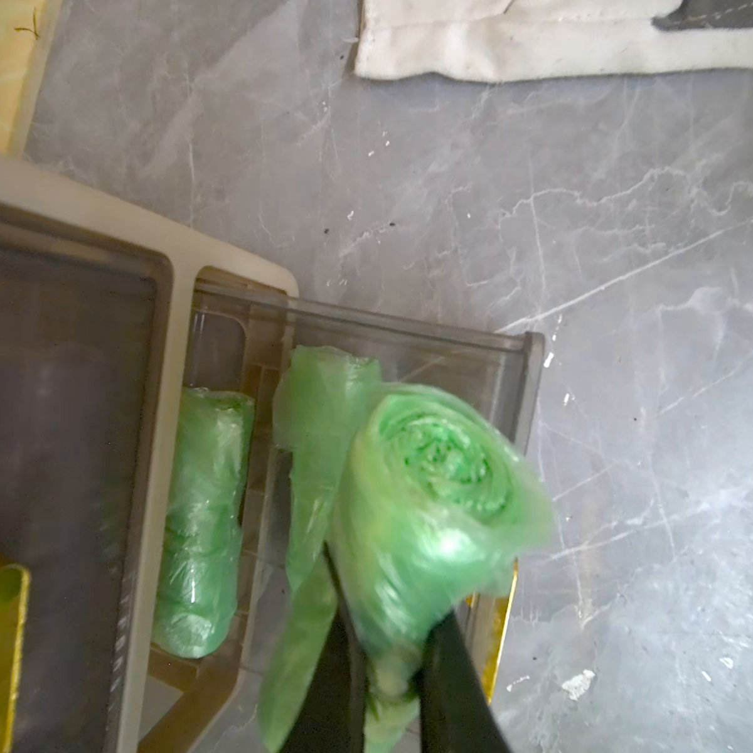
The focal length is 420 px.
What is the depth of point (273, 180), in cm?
21.5
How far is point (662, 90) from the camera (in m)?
0.168
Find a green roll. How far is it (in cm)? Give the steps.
Pixel: (202, 534)
Edges: (189, 657), (222, 392)
Apparent size = sqrt((222 - 189)**2 + (657 - 392)**2) = 267 px
Real size ~ 10.3 cm
Depth = focal length * real size / apparent size = 420 * 10.3 / 267 = 16.2 cm
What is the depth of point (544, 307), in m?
0.183
